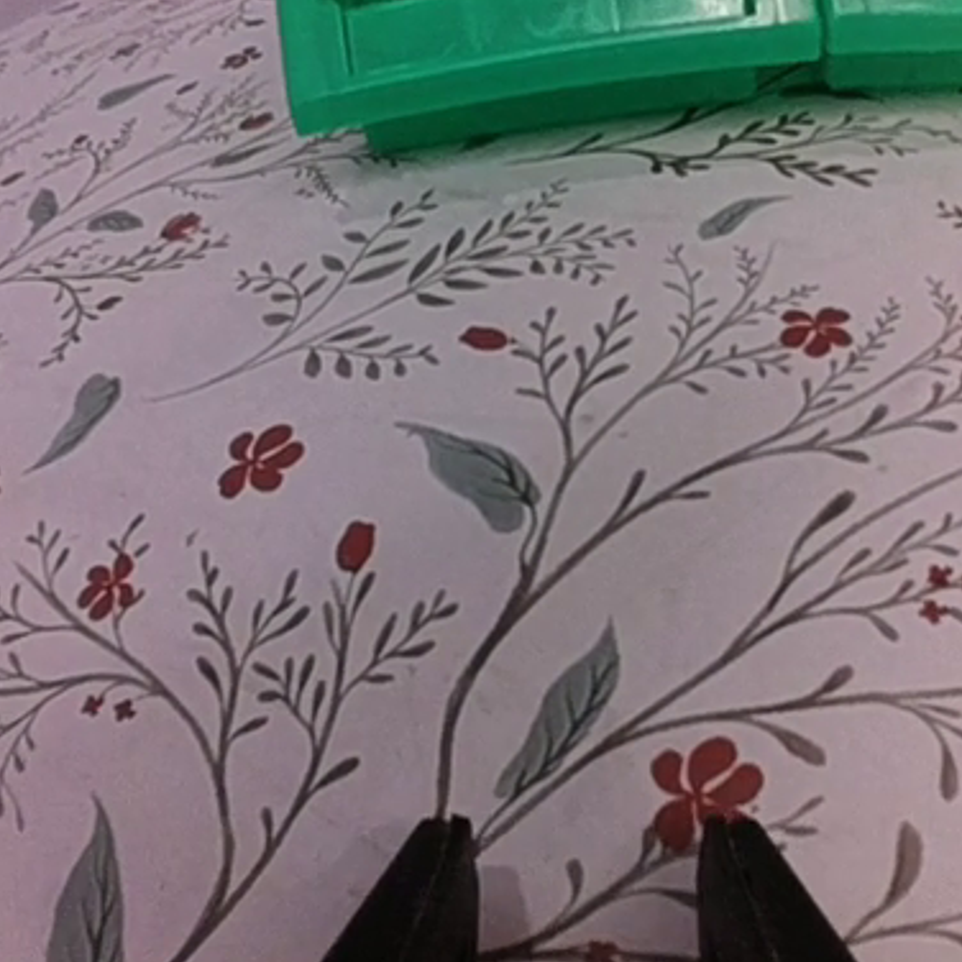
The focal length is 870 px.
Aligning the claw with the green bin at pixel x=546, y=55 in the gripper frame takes 0.9 cm to the left and 8.0 cm up.
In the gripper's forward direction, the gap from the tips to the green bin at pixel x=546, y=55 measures 13.3 cm.
